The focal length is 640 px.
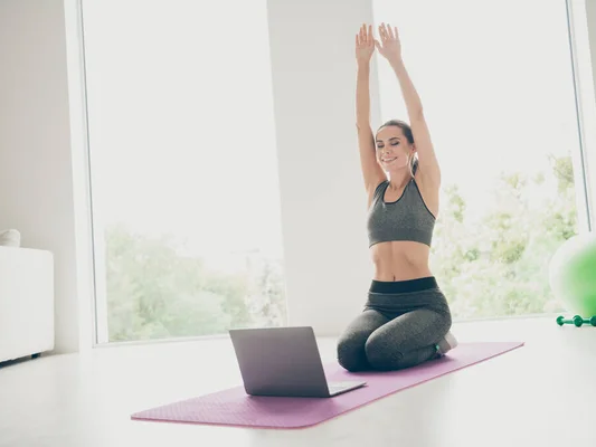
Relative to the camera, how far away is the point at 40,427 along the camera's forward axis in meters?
1.70

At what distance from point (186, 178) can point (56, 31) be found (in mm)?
1493

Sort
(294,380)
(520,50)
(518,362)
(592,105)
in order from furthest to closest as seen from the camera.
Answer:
1. (520,50)
2. (592,105)
3. (518,362)
4. (294,380)

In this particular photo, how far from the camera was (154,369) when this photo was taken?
302cm

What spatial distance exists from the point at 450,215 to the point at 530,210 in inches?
25.7

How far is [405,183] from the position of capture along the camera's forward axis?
8.73 feet

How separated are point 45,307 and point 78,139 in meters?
1.27

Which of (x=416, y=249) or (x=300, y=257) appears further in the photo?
(x=300, y=257)

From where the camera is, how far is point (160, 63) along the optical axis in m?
5.44

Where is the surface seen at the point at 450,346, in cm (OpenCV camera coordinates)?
(60, 49, 253)

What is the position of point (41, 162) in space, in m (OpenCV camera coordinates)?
(-1.80, -0.43, 4.54)

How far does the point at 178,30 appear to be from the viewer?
5310mm

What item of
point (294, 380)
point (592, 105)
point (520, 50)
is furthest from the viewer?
point (520, 50)

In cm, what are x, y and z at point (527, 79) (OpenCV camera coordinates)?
(182, -114, 505)

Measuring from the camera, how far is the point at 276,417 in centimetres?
159

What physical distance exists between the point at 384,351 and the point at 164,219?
354 centimetres

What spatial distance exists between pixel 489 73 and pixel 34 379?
12.9 feet

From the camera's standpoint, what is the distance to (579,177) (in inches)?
174

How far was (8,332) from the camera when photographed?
3645 millimetres

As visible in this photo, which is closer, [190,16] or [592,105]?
[592,105]

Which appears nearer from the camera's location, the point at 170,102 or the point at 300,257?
the point at 300,257

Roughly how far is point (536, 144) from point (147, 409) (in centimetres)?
409

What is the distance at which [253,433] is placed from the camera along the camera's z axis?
1455mm
